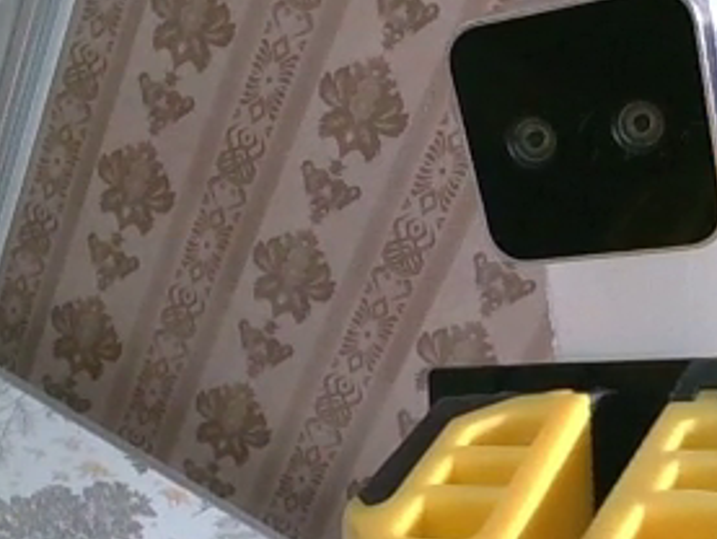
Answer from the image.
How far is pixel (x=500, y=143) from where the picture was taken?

0.170m

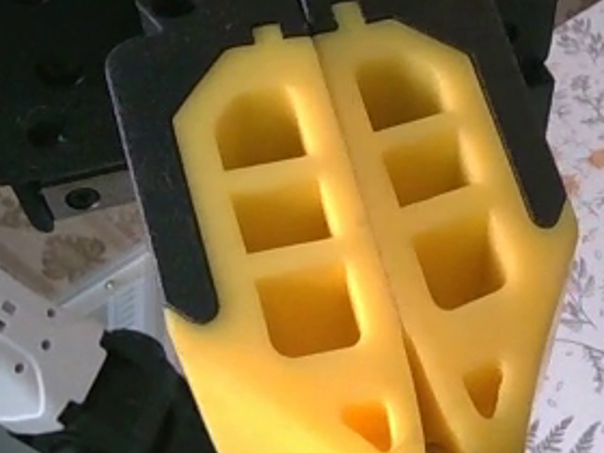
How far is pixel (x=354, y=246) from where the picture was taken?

0.102m

